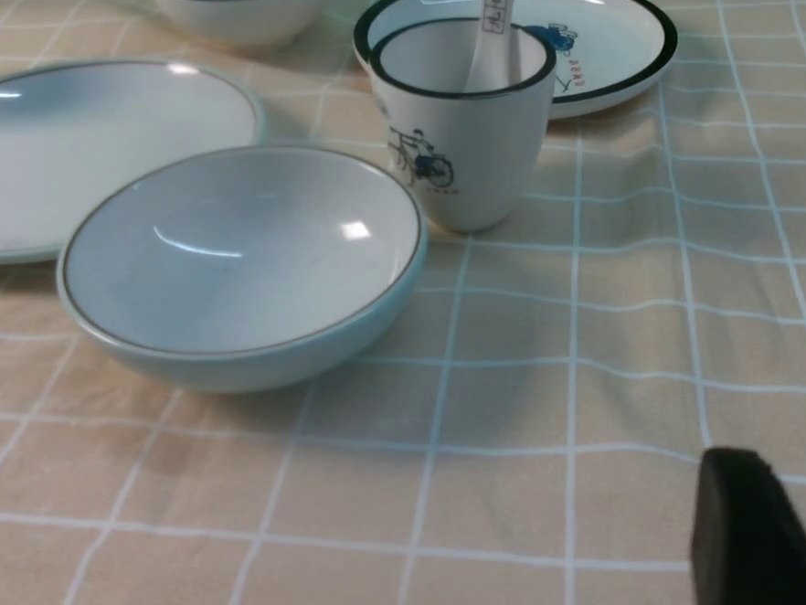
1. If the bowl seen at <238, 265> were knocked straight sideways toward the farther of the photo's left and right edges, which edge would it head for, right or left?
right
2. Which edge of the photo, left or right, is the plate seen at <32, 144> nearer to?
left
